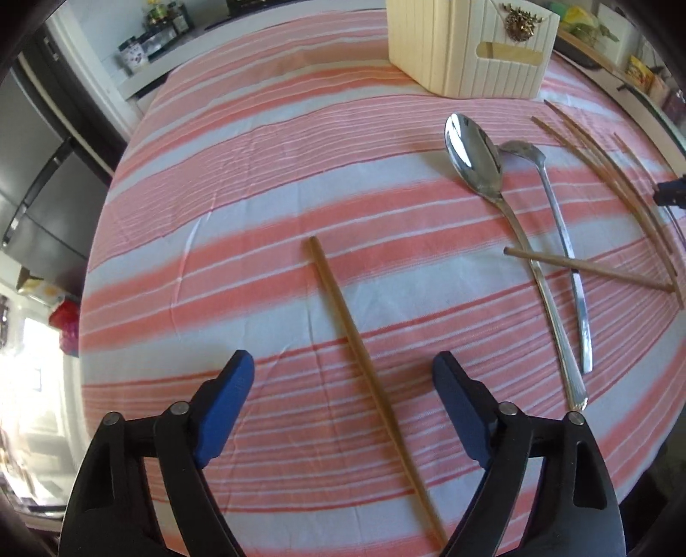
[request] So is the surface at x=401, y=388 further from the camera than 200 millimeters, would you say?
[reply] No
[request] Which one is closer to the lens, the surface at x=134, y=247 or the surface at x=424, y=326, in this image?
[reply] The surface at x=424, y=326
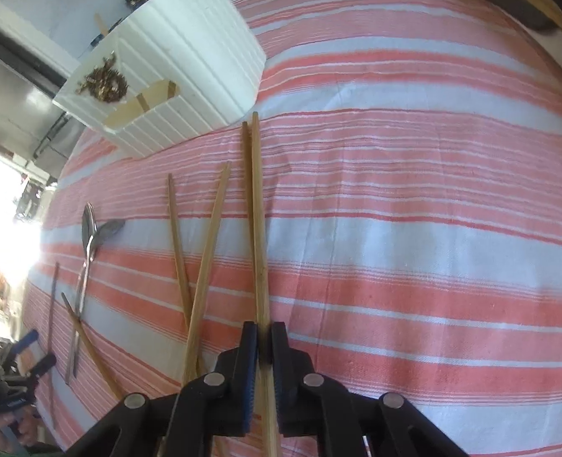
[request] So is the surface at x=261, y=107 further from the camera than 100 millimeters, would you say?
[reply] Yes
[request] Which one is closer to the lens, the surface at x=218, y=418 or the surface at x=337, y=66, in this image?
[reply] The surface at x=218, y=418
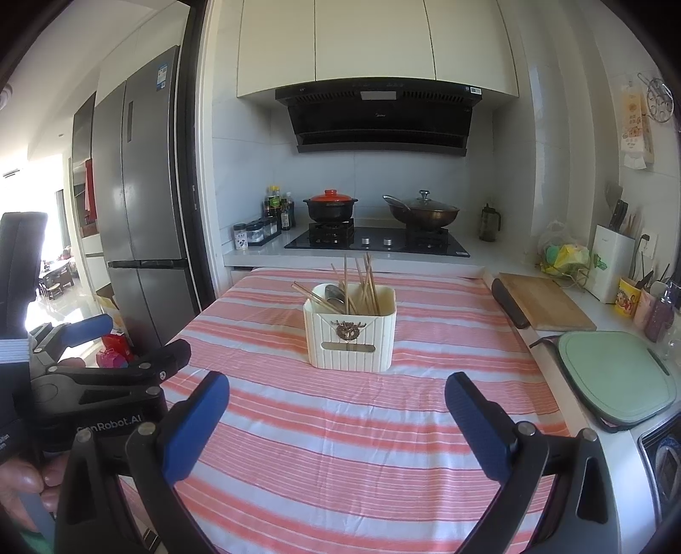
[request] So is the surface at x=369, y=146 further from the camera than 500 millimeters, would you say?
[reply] Yes
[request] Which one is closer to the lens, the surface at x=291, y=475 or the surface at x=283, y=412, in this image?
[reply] The surface at x=291, y=475
